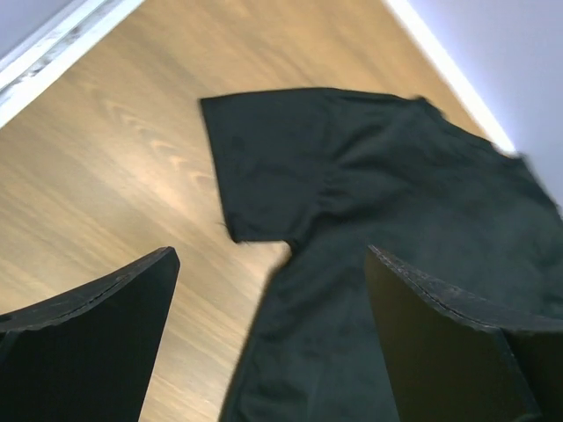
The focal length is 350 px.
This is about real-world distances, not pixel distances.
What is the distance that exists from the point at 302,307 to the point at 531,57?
0.38 metres

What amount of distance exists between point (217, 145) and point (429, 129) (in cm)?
27.3

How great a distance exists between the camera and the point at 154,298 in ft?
0.41

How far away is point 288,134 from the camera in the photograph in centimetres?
36.9

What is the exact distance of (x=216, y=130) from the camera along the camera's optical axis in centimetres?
34.2

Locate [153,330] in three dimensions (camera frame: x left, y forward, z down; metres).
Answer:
(0.047, 0.124, 0.041)

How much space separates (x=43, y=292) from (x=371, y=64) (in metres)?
0.41

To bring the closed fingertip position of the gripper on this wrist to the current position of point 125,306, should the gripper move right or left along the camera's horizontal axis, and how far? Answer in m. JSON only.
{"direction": "left", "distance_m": 0.042}

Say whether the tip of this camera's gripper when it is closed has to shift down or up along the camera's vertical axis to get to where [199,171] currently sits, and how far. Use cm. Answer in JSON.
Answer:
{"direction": "up", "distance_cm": 5.9}

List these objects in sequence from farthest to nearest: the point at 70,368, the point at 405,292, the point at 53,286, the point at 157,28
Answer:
the point at 157,28, the point at 53,286, the point at 405,292, the point at 70,368

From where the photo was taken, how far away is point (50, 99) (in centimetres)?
29.1

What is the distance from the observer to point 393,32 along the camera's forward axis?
42.1 cm

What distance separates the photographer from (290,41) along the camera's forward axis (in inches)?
14.58

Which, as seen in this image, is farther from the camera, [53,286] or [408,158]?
[408,158]

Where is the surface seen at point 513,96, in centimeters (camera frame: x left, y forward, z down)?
(-29.1, 43.1, -15.2)

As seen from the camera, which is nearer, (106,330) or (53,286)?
(106,330)

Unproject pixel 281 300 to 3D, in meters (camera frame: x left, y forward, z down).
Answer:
(0.003, 0.368, 0.090)

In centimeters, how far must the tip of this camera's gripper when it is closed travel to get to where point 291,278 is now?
22.9

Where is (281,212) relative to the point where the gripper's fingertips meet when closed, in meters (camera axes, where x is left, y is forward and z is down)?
(-0.003, 0.217, -0.020)

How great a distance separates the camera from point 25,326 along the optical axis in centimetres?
6.7

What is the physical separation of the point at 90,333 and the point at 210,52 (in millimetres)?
320

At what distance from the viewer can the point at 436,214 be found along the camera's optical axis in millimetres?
443

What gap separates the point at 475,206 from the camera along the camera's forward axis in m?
0.47

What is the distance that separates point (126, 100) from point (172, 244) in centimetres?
13.9

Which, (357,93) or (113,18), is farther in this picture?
(357,93)

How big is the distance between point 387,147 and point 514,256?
26.4cm

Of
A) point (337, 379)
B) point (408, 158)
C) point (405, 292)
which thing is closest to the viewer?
point (405, 292)
